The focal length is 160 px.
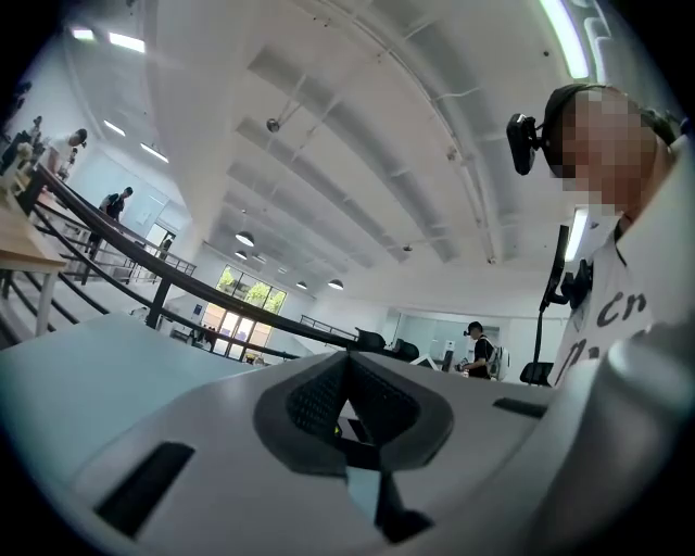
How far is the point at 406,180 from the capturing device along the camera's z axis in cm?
257.8

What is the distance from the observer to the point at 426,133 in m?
1.66

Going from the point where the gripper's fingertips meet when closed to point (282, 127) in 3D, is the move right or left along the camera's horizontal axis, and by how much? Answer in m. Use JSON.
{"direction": "left", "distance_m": 1.191}

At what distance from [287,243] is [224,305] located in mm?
5629

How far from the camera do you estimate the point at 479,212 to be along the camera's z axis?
2.22m

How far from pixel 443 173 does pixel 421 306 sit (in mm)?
3322

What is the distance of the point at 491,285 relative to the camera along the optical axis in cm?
307.8

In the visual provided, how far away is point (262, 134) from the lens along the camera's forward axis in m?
2.42

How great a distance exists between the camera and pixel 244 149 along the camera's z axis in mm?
2836

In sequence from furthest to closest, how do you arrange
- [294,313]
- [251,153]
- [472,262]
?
[294,313], [472,262], [251,153]

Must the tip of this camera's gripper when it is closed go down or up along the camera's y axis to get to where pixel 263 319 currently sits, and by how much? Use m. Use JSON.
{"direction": "down", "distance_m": 0.214}

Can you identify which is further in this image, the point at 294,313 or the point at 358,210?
the point at 294,313

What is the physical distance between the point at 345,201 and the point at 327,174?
77.7 cm

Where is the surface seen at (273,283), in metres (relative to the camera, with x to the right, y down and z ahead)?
(-3.419, 0.388, 7.167)

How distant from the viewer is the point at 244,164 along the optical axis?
3278 mm

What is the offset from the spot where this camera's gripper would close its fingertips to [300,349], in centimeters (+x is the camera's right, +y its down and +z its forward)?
(-214.8, 329.2, 681.8)

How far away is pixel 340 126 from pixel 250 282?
22.750ft

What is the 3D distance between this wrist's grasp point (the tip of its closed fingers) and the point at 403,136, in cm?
280.6

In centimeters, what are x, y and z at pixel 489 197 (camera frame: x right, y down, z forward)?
(214.4, -119.0, 188.5)

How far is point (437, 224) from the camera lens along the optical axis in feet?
10.55

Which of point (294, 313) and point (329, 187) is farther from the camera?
point (294, 313)

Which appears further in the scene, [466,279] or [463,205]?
[466,279]

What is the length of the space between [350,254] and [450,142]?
435.2 cm

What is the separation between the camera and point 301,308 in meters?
7.13

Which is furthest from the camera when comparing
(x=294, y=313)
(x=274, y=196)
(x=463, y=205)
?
(x=294, y=313)

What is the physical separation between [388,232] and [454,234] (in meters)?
1.65

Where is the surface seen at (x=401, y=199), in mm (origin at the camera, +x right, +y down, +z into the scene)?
(1005, -1431, 2830)
